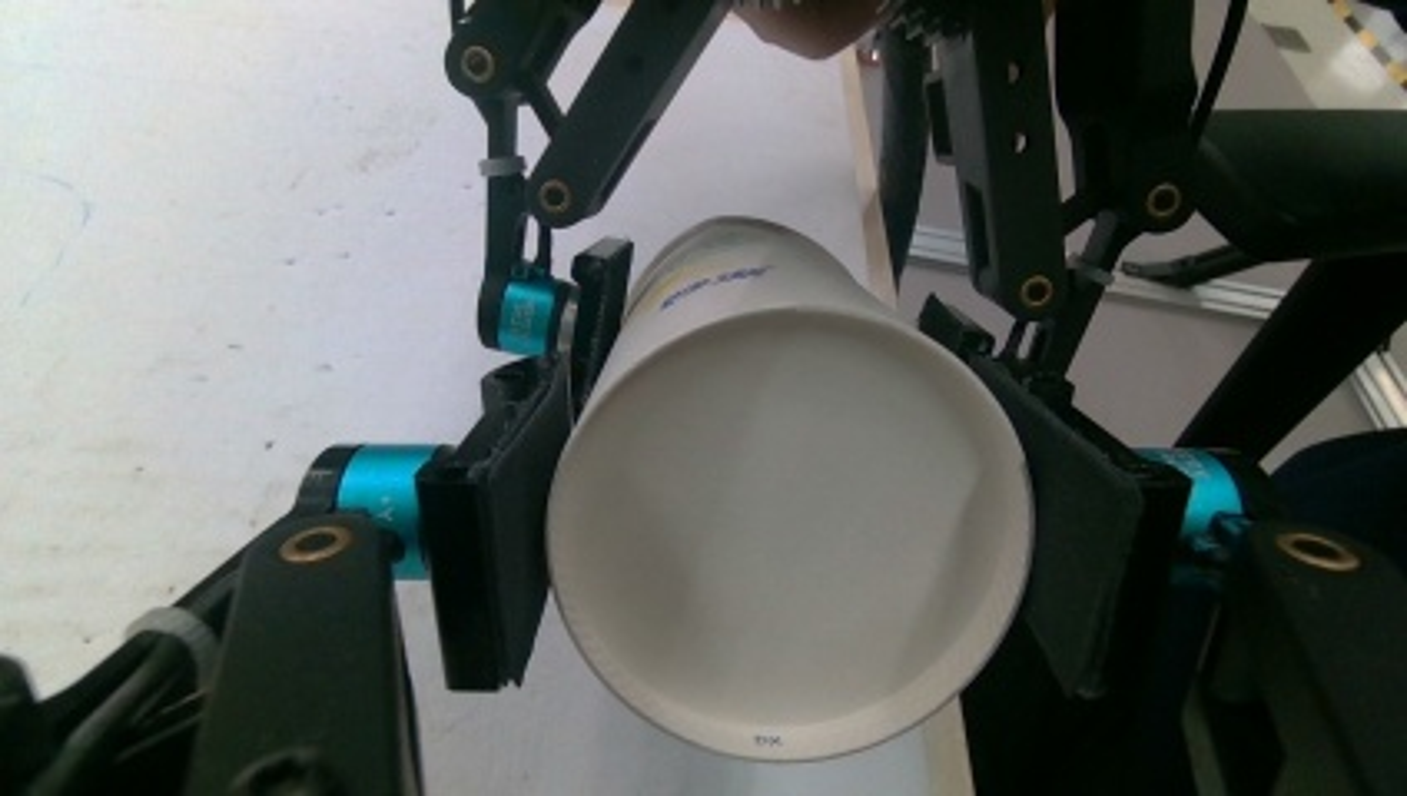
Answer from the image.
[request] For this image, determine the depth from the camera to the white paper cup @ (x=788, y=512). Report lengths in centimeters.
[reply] around 7.9 centimeters
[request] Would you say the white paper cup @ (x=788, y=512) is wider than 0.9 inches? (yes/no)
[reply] yes
